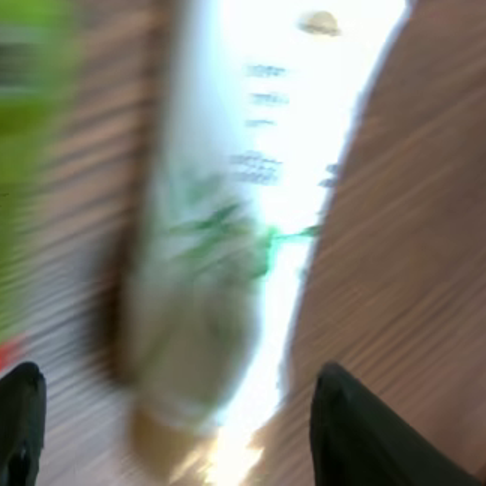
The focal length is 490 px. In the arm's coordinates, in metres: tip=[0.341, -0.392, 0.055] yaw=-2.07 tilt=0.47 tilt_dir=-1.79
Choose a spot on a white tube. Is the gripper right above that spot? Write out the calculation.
White tube: pixel (294, 11)
Where the gripper would land: (82, 274)
Error right in the image: about 0.044 m
Error up in the image: about 0.072 m
Image right, in the arm's axes = (cos(yaw), sin(yaw)) = (cos(-2.07), sin(-2.07)) = (-0.479, -0.878)
Image up, in the arm's axes = (-sin(yaw), cos(yaw)) = (0.878, -0.479)
Move = error right * image right + error up * image up = 0.044 * (-0.479, -0.878) + 0.072 * (0.878, -0.479) = (0.042, -0.073) m
Goal = tip + move = (0.341, -0.392) + (0.042, -0.073) = (0.383, -0.465) m
Length of the move = sqrt(0.042^2 + (-0.073)^2) = 0.084 m
Lined up (within 0.02 m)? 0.084 >= 0.02, so no
